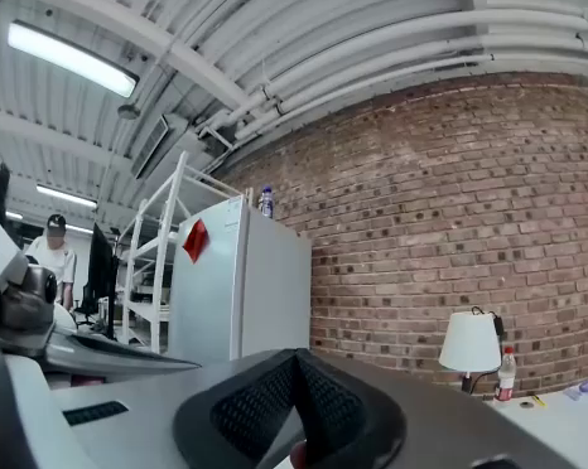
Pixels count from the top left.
The spot at pixel (x=362, y=233) is how far from the camera (centimeters)? Round it. 99
Distance from the spot at pixel (x=348, y=180) to the spot at pixel (x=259, y=334) (centimeters)? Round it. 97
how far away is the spot at pixel (x=362, y=233) from the spot at pixel (x=263, y=129)
I need it in centimeters. Round it. 117
In this picture, how far from the camera is the spot at pixel (x=302, y=150) (centimeters)? Round it. 143
Would you say the spot at pixel (x=263, y=129) sits under 200 cm away from the camera? (Y/N) Y
Farther one, the spot at pixel (x=165, y=328) or the spot at pixel (x=259, y=334)? spot at pixel (x=165, y=328)
So how far away from us is the spot at pixel (x=361, y=158) in this picture (centimeters)? Round it. 112
